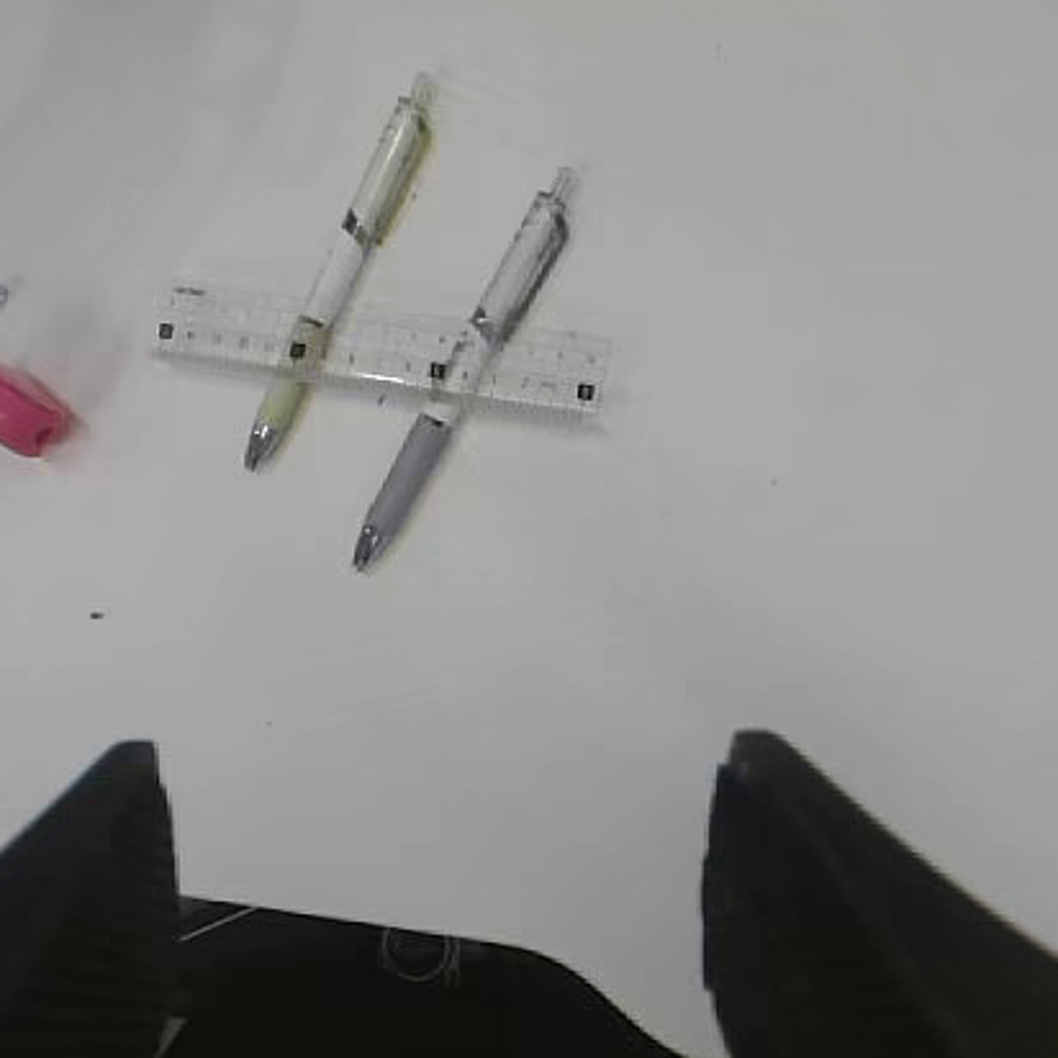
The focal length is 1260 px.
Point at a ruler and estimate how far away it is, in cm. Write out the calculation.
Pixel: (229, 327)
Edges: (159, 322), (602, 379)
Apparent span = √((602 − 159)² + (379 − 322)²) = 447 px
Real span ≈ 15.7 cm
Depth = focal length × real span / apparent span = 1260 × 15.7 / 447 = 44.3 cm
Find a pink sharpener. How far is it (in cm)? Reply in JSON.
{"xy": [3, 401], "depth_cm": 42.7}
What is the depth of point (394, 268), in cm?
43.4
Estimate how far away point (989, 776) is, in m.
0.359
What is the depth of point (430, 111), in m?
0.440
